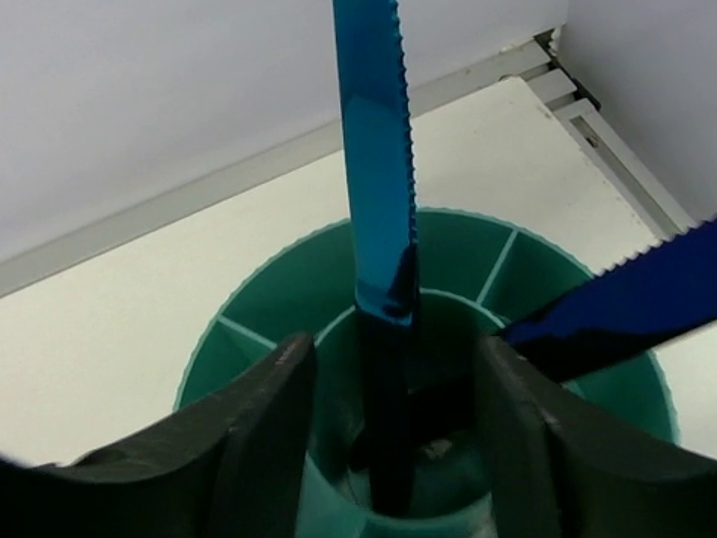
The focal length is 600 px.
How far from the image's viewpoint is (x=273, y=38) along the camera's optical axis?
0.306 m

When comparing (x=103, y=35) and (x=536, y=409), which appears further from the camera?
(x=103, y=35)

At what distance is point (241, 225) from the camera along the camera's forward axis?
12.89 inches

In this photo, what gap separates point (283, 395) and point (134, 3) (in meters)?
0.219

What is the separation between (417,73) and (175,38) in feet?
0.495

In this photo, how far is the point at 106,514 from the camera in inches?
1.94

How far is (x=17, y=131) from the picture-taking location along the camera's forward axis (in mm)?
288

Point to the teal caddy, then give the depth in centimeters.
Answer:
(270,291), 20.8 centimeters

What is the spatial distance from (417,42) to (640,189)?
0.514ft

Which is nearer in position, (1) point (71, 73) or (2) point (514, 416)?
(2) point (514, 416)

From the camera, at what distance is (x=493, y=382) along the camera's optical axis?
11.8 cm

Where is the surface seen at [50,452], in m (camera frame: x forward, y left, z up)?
(0.280, 0.141, -0.085)

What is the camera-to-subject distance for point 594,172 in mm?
319

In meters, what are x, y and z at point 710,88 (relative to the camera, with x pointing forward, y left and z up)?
(0.292, -0.181, 0.093)

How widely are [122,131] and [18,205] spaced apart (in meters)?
0.070

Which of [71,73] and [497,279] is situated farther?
[71,73]

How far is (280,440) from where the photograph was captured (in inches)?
4.41

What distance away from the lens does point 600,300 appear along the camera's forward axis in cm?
12.1
